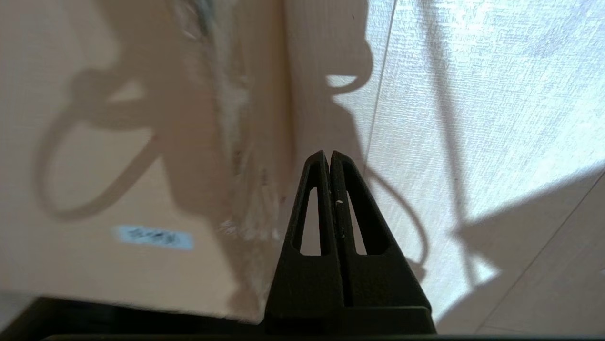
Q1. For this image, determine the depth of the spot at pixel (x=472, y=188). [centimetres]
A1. It's about 28.6 cm away.

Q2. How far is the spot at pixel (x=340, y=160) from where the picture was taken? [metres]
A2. 0.124 m from the camera.

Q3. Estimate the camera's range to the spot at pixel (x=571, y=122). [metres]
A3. It's about 0.232 m away.

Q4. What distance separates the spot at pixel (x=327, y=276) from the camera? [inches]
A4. Depth: 3.0 in.

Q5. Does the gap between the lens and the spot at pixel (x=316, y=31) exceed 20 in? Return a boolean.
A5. false

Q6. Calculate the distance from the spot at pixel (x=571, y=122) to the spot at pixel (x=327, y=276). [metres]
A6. That's roughly 0.261 m.

